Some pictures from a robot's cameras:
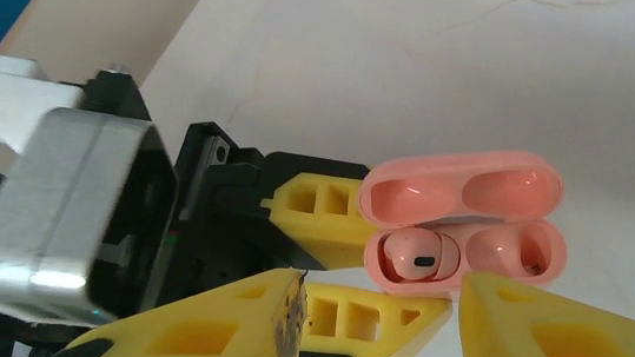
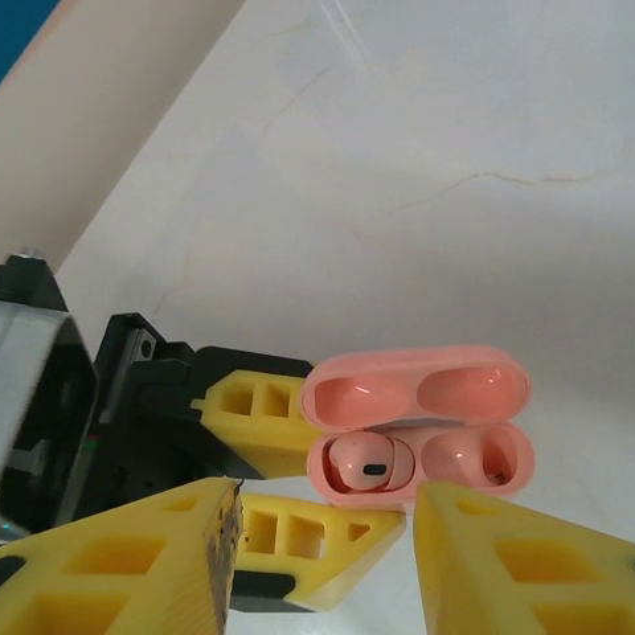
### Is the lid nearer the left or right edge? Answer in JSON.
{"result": "right"}

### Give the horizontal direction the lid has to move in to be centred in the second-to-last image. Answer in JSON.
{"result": "left"}

